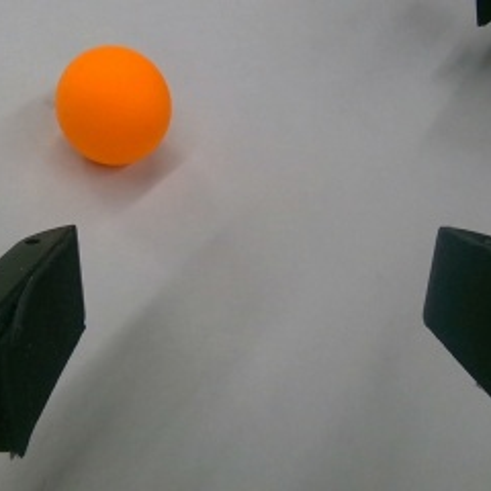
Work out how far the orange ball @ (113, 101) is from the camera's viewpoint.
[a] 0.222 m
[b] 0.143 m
b
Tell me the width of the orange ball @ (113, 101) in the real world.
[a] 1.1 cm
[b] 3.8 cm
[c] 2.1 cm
b
